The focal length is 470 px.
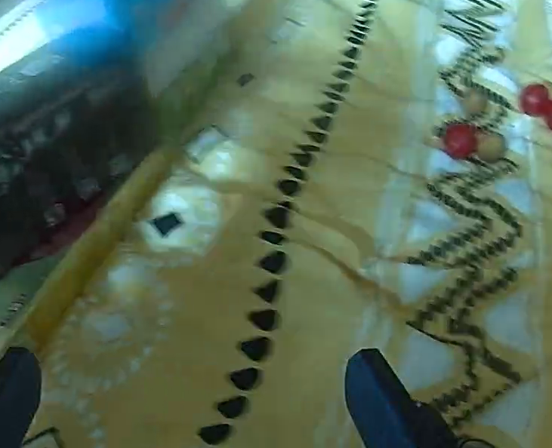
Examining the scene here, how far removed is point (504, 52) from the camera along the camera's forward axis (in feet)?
1.216

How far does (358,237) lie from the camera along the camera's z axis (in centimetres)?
27.5

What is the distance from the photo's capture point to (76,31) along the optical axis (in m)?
0.294

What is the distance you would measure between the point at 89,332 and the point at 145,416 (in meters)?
0.070

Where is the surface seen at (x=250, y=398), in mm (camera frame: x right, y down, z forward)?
(-11, 86, 219)

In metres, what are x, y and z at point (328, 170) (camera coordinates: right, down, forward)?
(0.037, -0.037, 0.319)

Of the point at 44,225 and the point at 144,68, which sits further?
the point at 144,68

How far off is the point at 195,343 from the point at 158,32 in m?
0.243

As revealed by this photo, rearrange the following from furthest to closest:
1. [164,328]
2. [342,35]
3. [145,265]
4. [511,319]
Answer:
1. [342,35]
2. [145,265]
3. [164,328]
4. [511,319]

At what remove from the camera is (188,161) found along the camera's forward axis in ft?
1.170

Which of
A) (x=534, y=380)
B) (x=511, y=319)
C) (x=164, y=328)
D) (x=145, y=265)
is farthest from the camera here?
(x=145, y=265)

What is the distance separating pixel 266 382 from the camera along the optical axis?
223mm

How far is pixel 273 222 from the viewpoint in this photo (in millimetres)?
293

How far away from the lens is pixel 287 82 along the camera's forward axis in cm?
39.9

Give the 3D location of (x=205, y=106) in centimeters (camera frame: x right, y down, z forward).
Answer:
(-6.1, -10.6, 40.4)

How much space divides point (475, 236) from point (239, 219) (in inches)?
5.87

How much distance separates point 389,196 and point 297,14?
27.8 cm

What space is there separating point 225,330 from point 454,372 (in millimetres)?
124

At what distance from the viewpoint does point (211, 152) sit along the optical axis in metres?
0.349

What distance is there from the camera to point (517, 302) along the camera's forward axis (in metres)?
0.224

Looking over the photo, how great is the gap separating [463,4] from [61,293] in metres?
0.506

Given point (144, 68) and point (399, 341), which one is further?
point (144, 68)

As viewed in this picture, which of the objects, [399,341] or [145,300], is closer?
[399,341]
